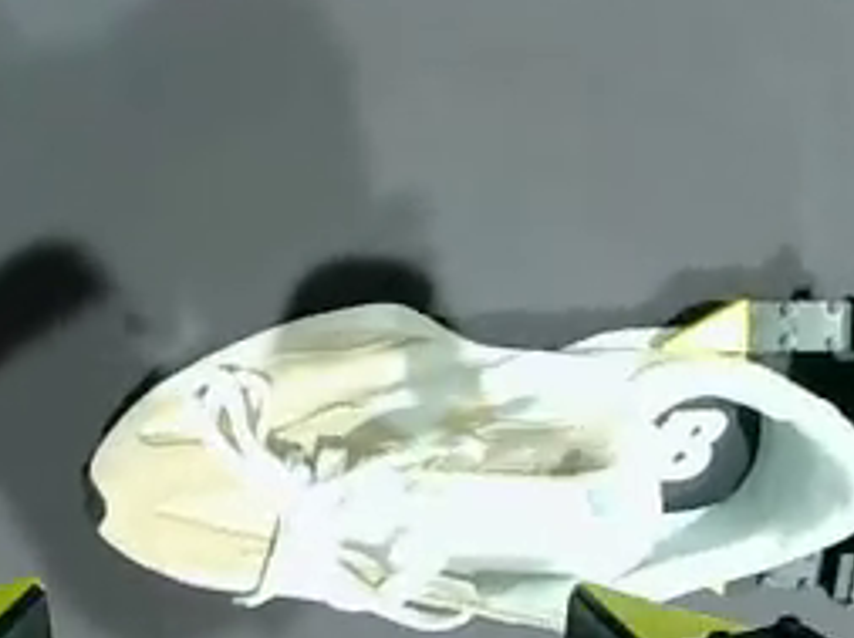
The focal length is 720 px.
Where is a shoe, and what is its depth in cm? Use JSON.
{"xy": [389, 467], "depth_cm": 21.6}
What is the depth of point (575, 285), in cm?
29.8
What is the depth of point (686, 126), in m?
0.289
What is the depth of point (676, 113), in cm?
28.9
